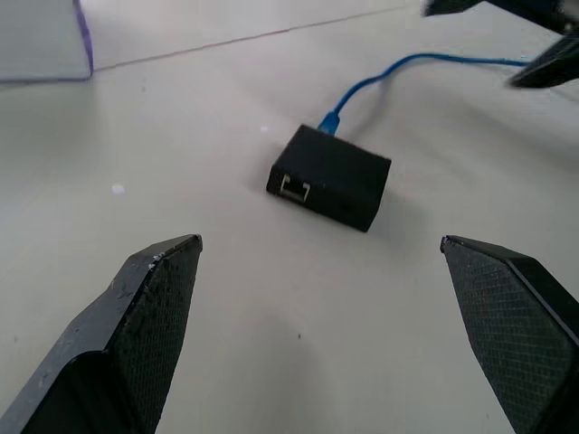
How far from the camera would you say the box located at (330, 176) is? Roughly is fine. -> About 18 cm from the camera.
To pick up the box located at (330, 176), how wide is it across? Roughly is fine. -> Somewhere near 5 cm.
